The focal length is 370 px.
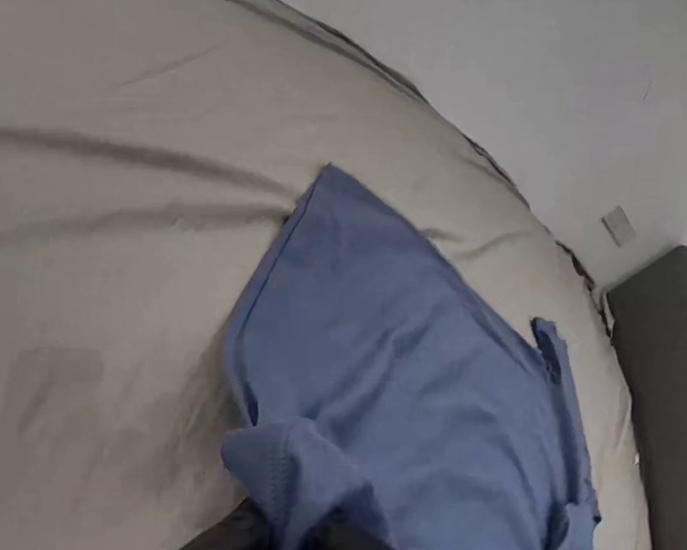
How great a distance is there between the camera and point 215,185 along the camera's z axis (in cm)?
32.4

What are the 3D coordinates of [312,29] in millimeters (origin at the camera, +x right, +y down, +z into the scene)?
(-62, -712, 926)

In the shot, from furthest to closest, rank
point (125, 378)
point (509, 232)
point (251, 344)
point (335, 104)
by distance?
1. point (509, 232)
2. point (335, 104)
3. point (251, 344)
4. point (125, 378)

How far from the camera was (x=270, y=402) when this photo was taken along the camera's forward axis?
0.746 ft

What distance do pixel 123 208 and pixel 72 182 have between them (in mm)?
50

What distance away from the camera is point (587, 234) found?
1.317 metres

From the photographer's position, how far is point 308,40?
2.720 ft

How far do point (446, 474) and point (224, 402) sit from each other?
0.664 ft

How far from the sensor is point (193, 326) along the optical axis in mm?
234

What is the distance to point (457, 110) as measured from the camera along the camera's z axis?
3.797 feet

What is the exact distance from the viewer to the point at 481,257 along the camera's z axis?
62.5 cm

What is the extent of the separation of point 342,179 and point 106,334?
336mm

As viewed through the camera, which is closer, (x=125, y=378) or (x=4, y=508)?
(x=4, y=508)

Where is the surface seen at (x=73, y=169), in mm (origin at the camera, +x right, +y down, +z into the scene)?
(-211, -96, 239)

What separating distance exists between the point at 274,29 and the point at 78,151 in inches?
27.00

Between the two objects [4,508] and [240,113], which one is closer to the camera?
[4,508]

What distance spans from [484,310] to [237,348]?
14.80 inches

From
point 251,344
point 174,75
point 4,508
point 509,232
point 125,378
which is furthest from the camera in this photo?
point 509,232

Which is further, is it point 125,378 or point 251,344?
point 251,344

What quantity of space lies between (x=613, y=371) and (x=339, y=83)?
1164 mm

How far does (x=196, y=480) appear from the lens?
0.179 meters

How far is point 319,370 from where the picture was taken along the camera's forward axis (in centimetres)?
26.1

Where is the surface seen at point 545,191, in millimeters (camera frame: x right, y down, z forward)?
(757, -336, 1262)
